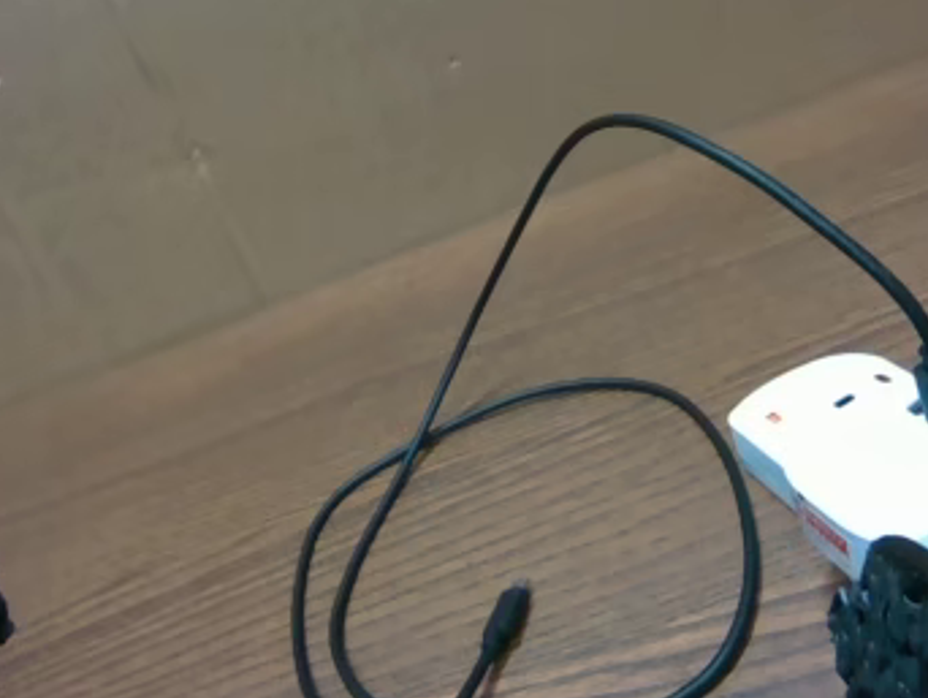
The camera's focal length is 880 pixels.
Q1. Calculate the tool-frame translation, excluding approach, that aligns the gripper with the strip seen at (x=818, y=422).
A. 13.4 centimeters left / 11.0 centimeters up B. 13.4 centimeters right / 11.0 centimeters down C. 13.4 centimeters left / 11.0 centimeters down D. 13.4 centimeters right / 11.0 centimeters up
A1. B. 13.4 centimeters right / 11.0 centimeters down

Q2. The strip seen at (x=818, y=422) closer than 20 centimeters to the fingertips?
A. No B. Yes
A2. A. No

